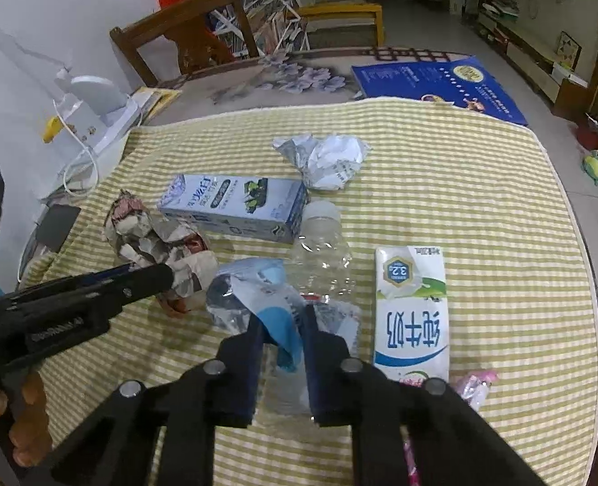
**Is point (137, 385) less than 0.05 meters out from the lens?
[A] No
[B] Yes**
[A]

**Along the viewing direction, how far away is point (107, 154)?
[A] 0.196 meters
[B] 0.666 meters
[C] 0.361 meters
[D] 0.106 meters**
[C]

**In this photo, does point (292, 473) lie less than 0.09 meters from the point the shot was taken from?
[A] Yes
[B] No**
[B]

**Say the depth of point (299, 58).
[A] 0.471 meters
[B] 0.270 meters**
[A]

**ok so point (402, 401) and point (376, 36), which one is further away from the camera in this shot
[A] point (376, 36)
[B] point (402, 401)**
[A]

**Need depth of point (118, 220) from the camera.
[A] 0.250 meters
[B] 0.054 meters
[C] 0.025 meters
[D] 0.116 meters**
[A]

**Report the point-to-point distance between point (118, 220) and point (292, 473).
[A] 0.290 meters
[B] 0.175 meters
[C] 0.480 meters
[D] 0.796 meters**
[A]

